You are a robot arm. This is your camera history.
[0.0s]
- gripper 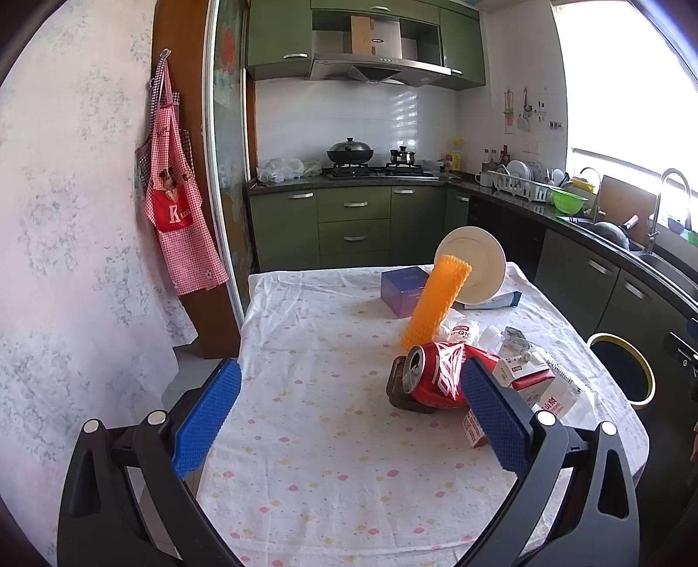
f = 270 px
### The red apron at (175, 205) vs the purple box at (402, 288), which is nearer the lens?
the purple box

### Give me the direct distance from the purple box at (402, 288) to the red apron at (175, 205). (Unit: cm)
88.1 cm

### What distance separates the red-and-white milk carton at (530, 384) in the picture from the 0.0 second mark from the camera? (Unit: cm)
17.3 cm

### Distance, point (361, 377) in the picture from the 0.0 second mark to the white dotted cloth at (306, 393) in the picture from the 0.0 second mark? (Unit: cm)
7.5 cm

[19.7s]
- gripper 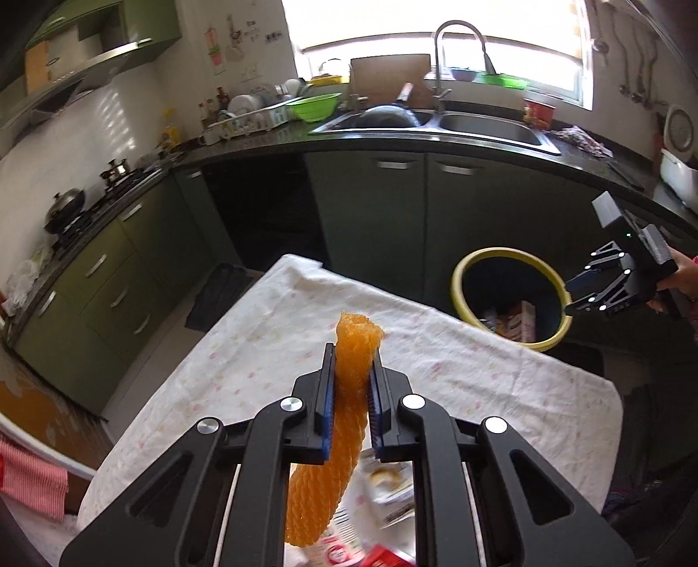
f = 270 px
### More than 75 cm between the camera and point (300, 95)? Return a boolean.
true

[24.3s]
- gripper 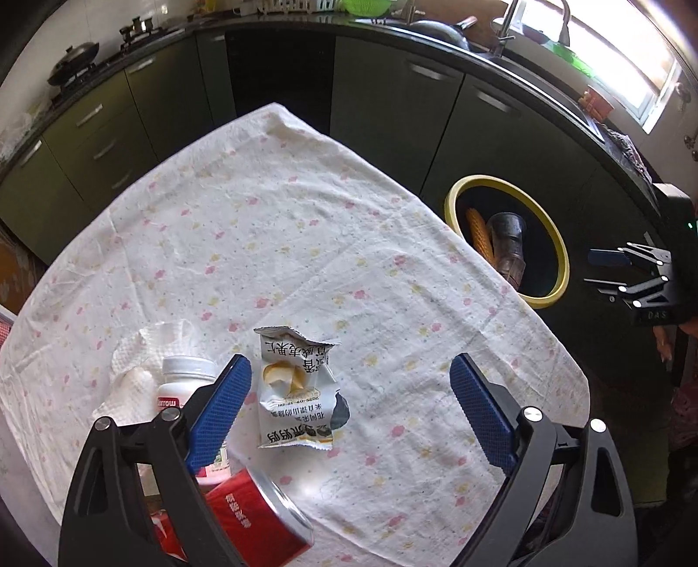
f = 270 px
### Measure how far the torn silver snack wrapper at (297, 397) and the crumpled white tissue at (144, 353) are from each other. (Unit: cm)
12.5 cm

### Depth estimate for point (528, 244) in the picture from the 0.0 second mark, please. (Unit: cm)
100.3 cm

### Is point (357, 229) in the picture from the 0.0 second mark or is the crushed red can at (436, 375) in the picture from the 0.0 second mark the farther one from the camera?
point (357, 229) in the picture from the 0.0 second mark

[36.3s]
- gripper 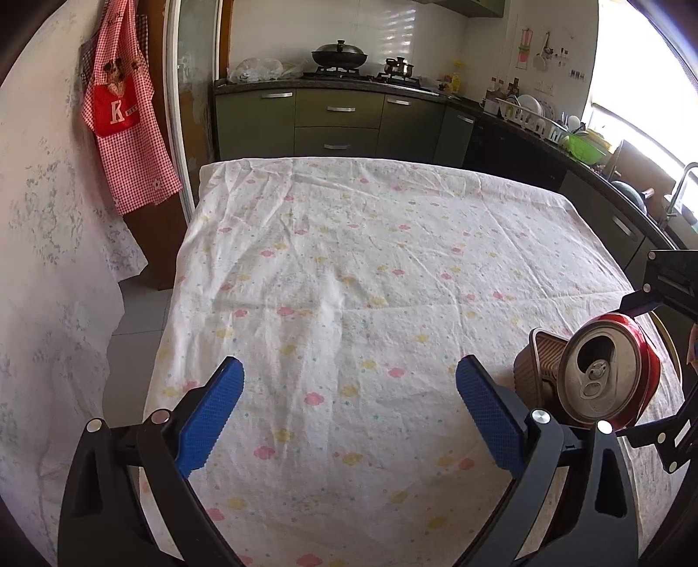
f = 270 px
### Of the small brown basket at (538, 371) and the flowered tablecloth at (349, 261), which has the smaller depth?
the small brown basket

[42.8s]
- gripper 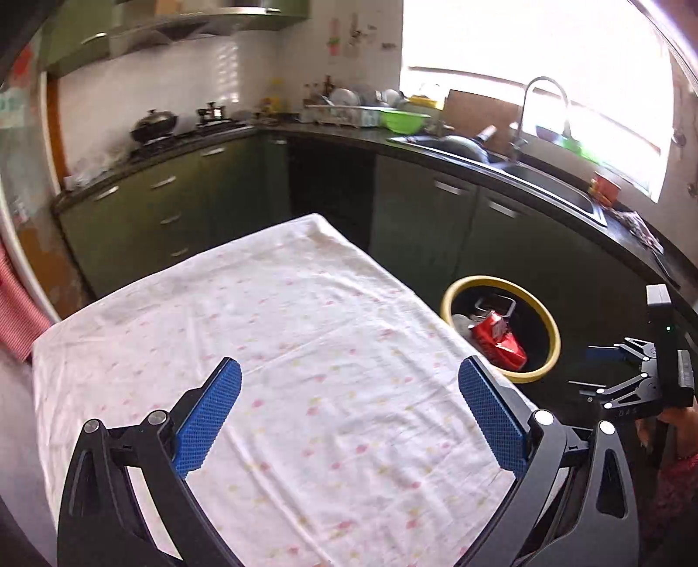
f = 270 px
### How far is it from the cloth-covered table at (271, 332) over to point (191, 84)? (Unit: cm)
194.3 cm

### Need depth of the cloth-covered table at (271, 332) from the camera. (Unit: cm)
30.8 cm

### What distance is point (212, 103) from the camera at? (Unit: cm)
122.3 cm

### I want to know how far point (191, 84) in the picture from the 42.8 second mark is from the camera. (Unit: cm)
120.0 cm

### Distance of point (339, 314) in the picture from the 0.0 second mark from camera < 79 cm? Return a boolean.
true

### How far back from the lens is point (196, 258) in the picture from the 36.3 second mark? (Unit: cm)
18.9 cm

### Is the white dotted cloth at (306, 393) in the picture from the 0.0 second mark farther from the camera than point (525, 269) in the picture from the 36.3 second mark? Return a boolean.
true

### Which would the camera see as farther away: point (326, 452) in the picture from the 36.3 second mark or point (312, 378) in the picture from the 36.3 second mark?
point (312, 378) in the picture from the 36.3 second mark

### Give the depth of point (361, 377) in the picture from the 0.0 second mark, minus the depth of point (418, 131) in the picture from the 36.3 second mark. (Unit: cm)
-99.0 cm

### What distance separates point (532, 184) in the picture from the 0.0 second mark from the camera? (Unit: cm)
112.7 cm

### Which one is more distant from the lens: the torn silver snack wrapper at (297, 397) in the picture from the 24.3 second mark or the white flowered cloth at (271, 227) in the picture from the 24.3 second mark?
the white flowered cloth

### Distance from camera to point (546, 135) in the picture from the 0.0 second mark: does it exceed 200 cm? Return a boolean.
false

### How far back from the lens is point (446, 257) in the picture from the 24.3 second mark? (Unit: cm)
24.1 cm

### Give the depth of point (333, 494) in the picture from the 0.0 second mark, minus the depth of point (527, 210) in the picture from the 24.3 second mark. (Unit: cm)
-18.1 cm

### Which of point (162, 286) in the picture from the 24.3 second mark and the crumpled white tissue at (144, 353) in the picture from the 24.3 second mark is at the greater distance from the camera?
point (162, 286) in the picture from the 24.3 second mark

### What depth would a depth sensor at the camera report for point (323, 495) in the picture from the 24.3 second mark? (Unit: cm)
14.7 cm

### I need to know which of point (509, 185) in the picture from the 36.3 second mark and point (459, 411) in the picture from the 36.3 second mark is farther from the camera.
point (509, 185) in the picture from the 36.3 second mark

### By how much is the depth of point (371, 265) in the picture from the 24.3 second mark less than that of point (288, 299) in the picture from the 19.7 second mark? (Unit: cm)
15.1 cm

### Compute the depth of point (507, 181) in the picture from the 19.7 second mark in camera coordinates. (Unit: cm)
58.9 cm

